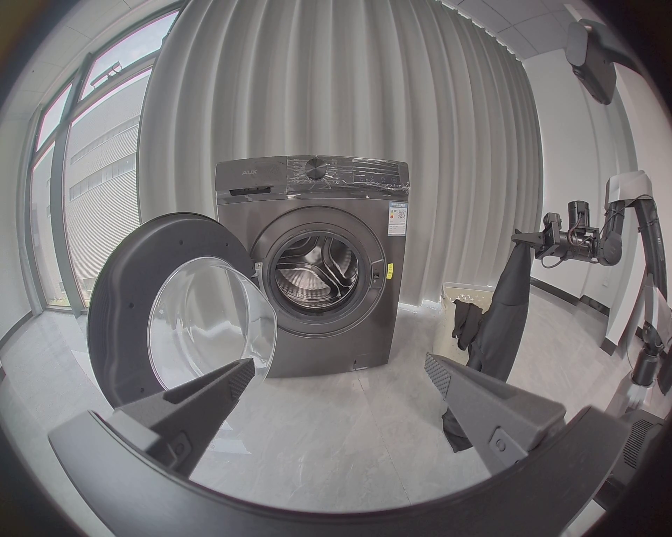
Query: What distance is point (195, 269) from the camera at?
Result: Approximately 27.6 centimetres.
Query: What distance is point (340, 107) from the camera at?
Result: Approximately 77.0 centimetres.
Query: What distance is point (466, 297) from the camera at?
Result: Approximately 80.7 centimetres.
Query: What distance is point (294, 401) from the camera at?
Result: Approximately 60.3 centimetres.
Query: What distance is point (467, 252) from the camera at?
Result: Approximately 127.3 centimetres.
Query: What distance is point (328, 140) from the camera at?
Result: Approximately 81.7 centimetres.
